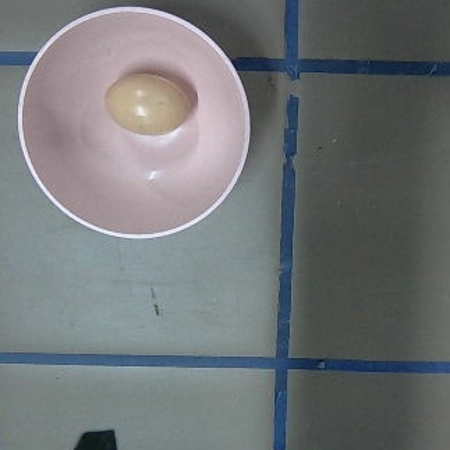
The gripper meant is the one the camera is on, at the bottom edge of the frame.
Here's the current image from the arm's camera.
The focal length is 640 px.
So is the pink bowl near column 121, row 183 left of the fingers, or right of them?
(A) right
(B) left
B
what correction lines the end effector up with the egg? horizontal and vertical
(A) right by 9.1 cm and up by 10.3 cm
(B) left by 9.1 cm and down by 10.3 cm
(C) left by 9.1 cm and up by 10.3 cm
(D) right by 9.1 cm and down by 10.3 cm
C
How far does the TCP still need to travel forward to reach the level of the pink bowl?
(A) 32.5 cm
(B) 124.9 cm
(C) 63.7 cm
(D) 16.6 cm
A
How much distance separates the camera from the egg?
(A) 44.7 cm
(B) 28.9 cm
A
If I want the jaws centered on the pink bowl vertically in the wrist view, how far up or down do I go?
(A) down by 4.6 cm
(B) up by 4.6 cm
B
